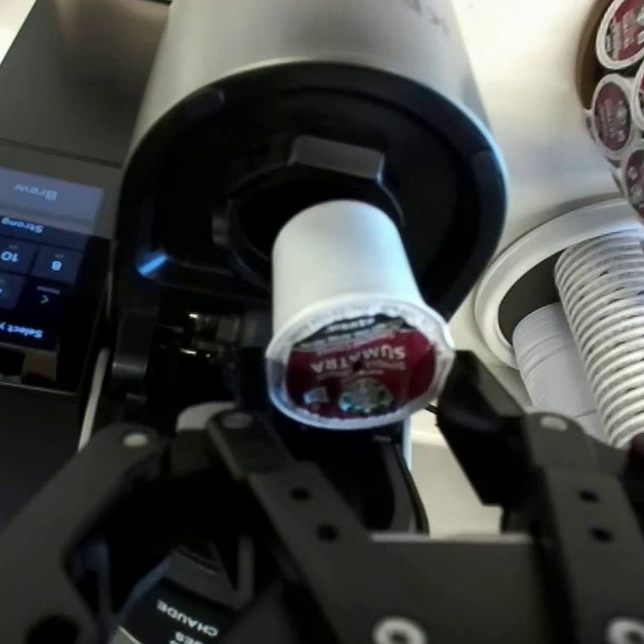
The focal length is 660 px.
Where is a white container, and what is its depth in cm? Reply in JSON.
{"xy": [360, 350], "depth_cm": 15.6}
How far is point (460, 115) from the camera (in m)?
0.172
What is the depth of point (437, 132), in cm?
18.0
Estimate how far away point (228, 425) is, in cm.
12.4
